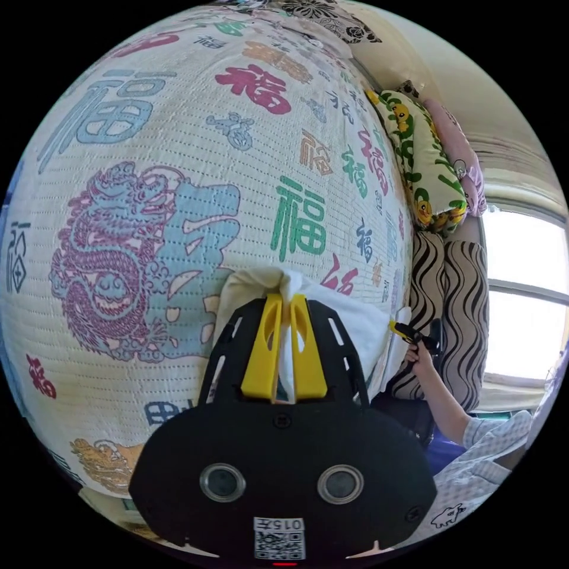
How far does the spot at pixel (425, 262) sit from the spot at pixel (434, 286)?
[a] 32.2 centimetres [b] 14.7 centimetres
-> [b]
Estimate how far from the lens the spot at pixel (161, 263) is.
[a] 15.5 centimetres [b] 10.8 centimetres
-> [b]
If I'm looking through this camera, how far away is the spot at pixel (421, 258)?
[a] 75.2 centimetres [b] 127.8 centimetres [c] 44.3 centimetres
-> [a]
